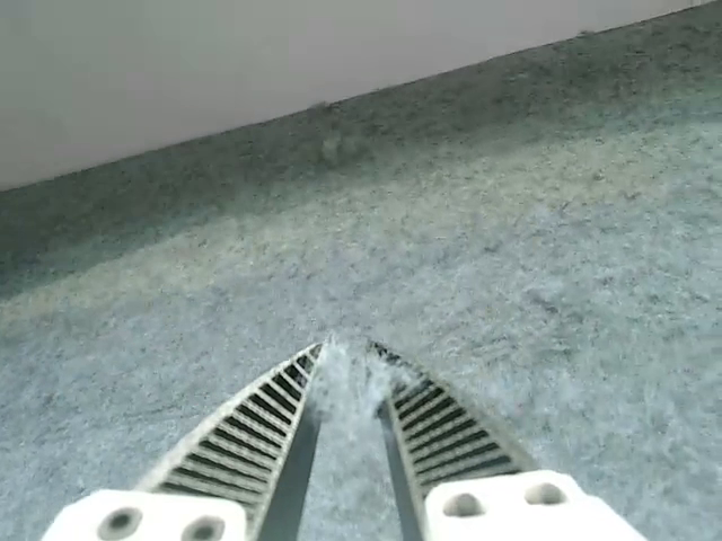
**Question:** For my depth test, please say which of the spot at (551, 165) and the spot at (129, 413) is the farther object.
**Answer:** spot at (551, 165)

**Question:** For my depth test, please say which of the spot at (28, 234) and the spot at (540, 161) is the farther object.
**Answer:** spot at (28, 234)

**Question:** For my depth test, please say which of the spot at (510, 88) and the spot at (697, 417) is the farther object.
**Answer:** spot at (510, 88)

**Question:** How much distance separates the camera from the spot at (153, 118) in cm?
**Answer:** 48.7

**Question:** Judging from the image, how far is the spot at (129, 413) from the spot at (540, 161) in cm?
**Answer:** 31.3

